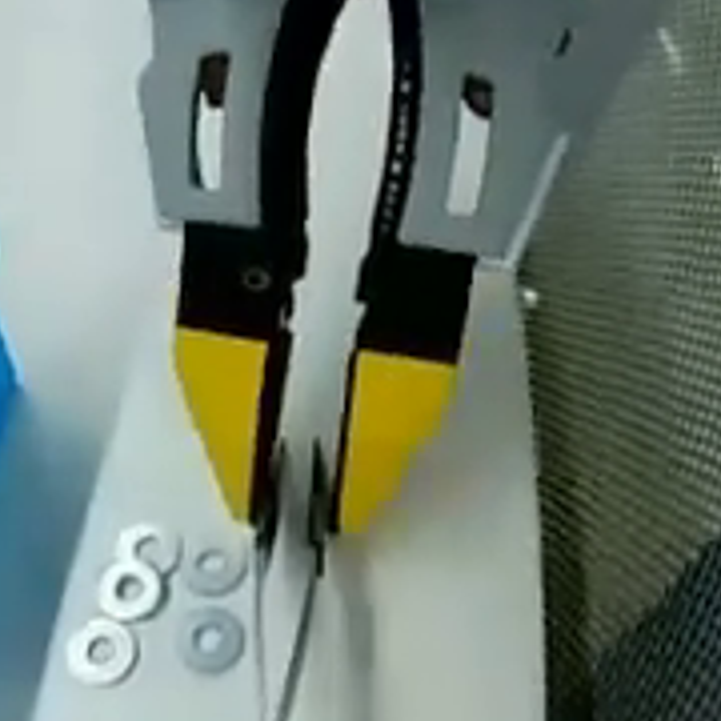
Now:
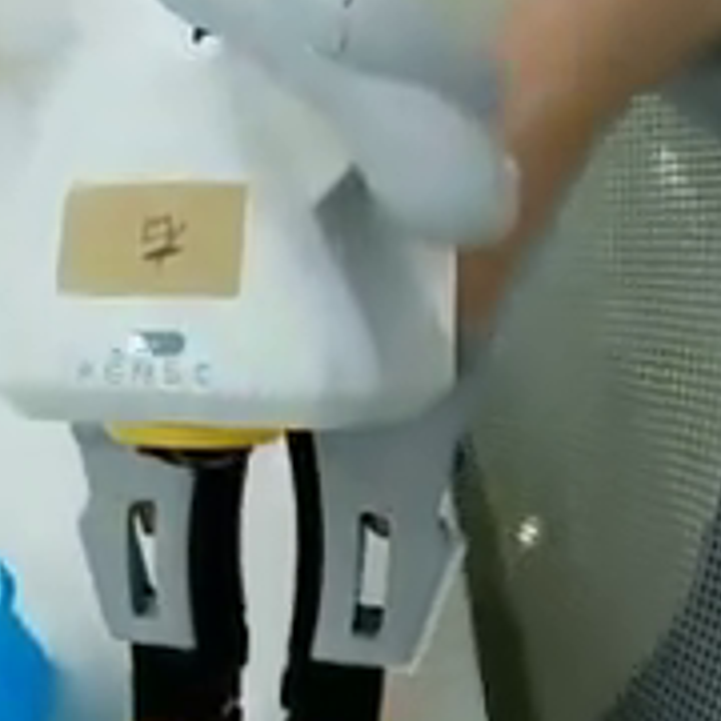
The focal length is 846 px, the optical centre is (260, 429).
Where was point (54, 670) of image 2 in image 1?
[20, 394]
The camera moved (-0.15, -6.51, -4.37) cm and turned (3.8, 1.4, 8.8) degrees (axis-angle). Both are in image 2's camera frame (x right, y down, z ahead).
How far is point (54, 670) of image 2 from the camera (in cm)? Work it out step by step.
In image 1: (20, 394)
Lens distortion: too large to triangulate
Depth by eye ≈ 27.9 cm
